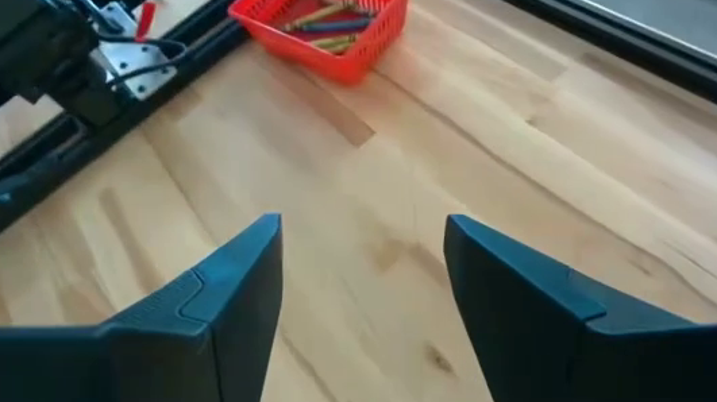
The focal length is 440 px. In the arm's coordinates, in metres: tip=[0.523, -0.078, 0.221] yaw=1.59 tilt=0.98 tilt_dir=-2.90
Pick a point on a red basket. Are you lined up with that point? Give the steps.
Red basket: pixel (326, 7)
Where the gripper would land if lowered straight down: (452, 370)
Offset right in the image ≈ -0.081 m
Offset up in the image ≈ 0.361 m
Image right, in the arm's axes = (cos(yaw), sin(yaw)) = (cos(1.59), sin(1.59)) = (-0.019, 1.000)
Image up, in the arm's axes = (-sin(yaw), cos(yaw)) = (-1.000, -0.019)
Move = offset right · image right + offset up · image up = -0.081 · (-0.019, 1.000) + 0.361 · (-1.000, -0.019) = (-0.359, -0.088) m
Goal = tip + move = (0.523, -0.078) + (-0.359, -0.088) = (0.164, -0.166) m
Length of the move = √((-0.359)² + (-0.088)²) = 0.370 m
Lined up (within 0.02 m)? 0.370 ≥ 0.02, so no
